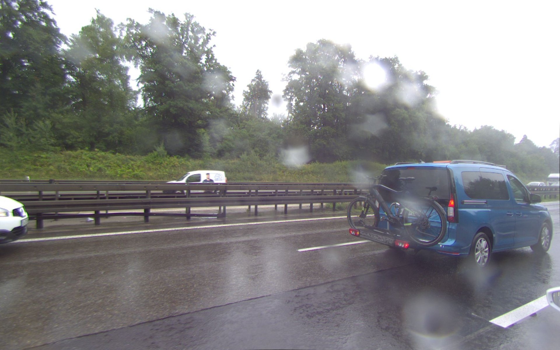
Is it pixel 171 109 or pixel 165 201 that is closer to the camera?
pixel 165 201

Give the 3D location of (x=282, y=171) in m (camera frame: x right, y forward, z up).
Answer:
(0.11, 42.89, 0.87)

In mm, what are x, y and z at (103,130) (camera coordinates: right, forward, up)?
(-24928, 39982, 6257)

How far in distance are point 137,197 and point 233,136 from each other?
4907 centimetres

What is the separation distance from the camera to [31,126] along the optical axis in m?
35.2

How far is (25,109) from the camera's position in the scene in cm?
3438

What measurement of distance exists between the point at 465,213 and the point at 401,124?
67.2 metres

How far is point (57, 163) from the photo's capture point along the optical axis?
29.0 m

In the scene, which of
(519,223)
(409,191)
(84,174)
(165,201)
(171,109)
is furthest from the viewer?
(171,109)

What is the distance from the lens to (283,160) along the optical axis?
146ft

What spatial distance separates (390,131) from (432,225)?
65349mm

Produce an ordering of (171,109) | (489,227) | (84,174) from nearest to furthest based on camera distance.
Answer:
(489,227) < (84,174) < (171,109)

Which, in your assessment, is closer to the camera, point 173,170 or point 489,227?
point 489,227

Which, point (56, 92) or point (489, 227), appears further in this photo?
point (56, 92)

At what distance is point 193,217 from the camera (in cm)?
1001

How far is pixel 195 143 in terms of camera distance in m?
48.6

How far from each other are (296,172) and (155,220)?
3556cm

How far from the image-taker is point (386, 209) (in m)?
4.99

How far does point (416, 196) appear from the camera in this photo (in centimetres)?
419

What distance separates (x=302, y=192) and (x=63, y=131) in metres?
39.5

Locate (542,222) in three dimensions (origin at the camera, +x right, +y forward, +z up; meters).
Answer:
(5.74, 6.34, -0.97)

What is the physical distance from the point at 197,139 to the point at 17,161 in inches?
868

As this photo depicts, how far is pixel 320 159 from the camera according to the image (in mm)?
58608
